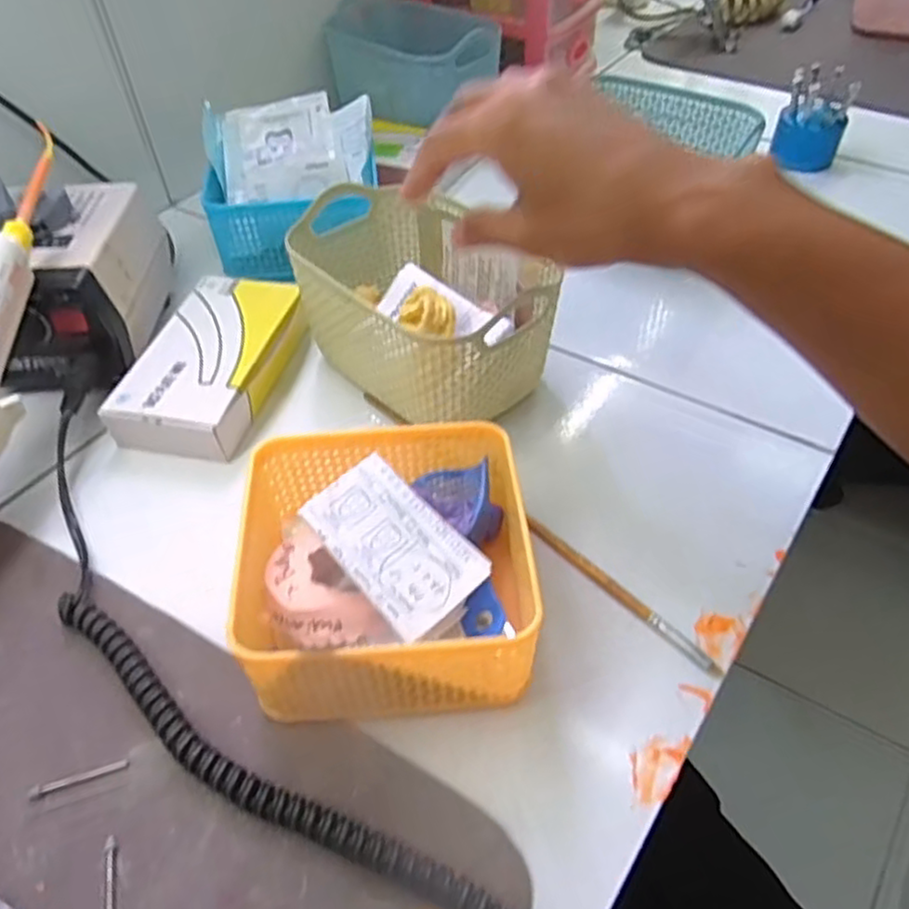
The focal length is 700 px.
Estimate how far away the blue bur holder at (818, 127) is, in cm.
64.0
